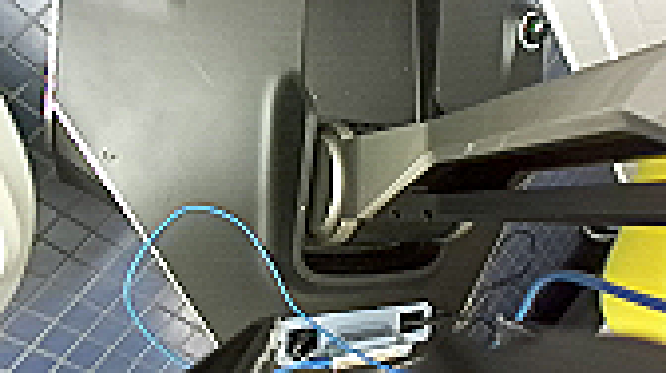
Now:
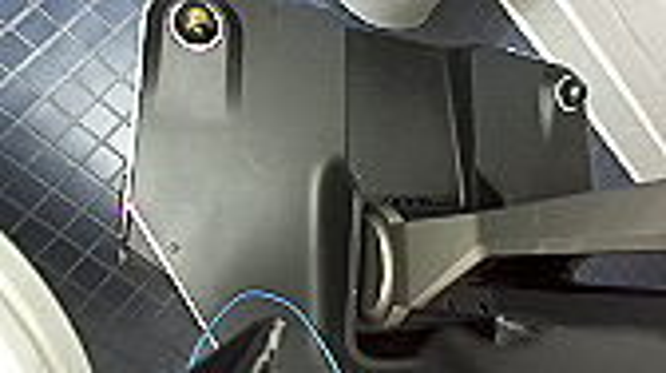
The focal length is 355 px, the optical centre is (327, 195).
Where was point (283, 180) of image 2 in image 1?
[233, 92]
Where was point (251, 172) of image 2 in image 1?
[197, 80]
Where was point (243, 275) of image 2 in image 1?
[187, 189]
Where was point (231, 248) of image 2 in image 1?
[175, 160]
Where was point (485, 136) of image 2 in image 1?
[446, 66]
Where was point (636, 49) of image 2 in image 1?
out of view
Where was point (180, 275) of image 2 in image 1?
[116, 184]
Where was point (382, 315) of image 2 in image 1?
[331, 230]
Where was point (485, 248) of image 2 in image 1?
[433, 156]
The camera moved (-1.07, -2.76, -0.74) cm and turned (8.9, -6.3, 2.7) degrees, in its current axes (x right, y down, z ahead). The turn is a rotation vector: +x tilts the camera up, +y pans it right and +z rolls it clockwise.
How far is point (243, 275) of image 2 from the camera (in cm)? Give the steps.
Same point in image 1: (187, 189)
Lens distortion: small
Without the rotation = (187, 189) rotated by (-8.9, 6.3, -2.7) degrees = (230, 249)
Shift in y = 249 - 275 = -26 px
Pixels from centre = 249 - 195 = 54 px
Depth = (focal length * move down - pixels from centre * move ahead) / shift = (355 * (-2.76) - 54 * (-0.74)) / (-26) = (-979.8 - (-39.96)) / (-26) = -939.84 / (-26) = 36.1 cm
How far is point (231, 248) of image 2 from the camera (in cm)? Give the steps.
Same point in image 1: (175, 160)
Lens distortion: small
Without the rotation = (175, 160) rotated by (-8.9, 6.3, -2.7) degrees = (219, 222)
Shift in y = 222 - 248 = -26 px
Pixels from centre = 222 - 195 = 27 px
Depth = (focal length * move down - pixels from centre * move ahead) / shift = (355 * (-2.76) - 27 * (-0.74)) / (-26) = (-979.8 - (-19.98)) / (-26) = -959.82 / (-26) = 36.9 cm
